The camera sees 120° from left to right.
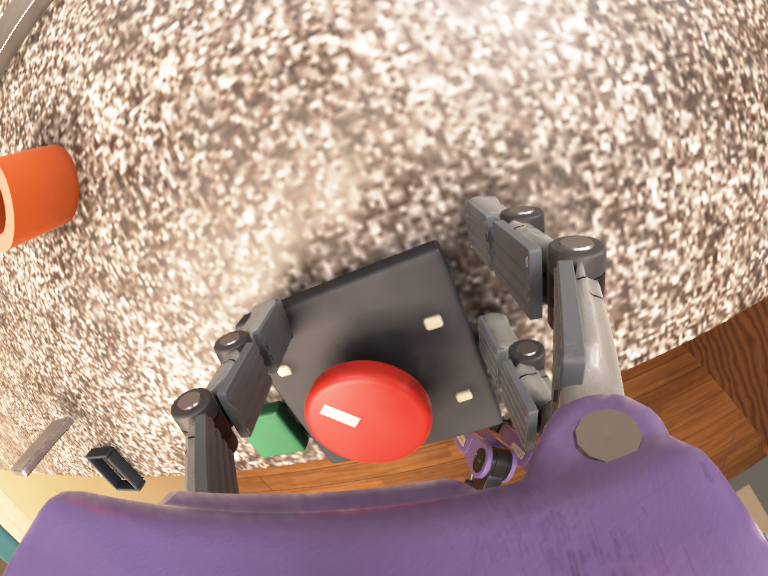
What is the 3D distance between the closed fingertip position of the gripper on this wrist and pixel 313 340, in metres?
0.04

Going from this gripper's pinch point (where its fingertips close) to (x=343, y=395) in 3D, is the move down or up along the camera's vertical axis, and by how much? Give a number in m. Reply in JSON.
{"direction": "down", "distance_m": 0.031}

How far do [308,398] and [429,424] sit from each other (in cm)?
5.2

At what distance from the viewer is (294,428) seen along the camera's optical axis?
202mm

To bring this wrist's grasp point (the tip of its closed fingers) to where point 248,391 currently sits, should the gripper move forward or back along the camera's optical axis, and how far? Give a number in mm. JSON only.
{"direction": "back", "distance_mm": 33}

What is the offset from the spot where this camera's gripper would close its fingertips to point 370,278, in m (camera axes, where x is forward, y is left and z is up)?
(0.006, 0.003, 0.016)

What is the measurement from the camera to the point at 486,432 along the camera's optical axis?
3.222 feet

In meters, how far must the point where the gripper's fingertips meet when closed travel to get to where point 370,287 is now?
0.01

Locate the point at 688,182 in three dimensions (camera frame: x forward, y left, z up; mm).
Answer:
(130, -148, 51)

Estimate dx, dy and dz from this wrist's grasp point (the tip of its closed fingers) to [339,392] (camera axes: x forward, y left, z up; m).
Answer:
(-0.005, 0.015, -0.030)

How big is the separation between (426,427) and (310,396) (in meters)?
0.05

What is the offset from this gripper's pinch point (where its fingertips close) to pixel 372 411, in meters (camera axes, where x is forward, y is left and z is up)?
(-0.002, 0.002, -0.039)

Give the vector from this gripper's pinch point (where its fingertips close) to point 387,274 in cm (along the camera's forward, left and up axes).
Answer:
(0.5, -0.4, 1.7)

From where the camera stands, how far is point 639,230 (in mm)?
144

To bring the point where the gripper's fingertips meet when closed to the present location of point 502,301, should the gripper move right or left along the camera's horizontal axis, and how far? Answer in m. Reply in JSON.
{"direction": "right", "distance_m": 0.058}

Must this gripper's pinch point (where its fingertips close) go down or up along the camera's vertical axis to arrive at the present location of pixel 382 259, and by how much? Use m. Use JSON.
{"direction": "up", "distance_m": 0.024}

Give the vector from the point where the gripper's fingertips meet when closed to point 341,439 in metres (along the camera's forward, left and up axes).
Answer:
(0.007, 0.017, -0.056)

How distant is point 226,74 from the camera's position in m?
0.13

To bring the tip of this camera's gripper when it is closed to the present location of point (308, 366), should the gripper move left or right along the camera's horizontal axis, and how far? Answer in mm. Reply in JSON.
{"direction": "left", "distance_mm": 35}

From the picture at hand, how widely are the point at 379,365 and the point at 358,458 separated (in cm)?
5.2
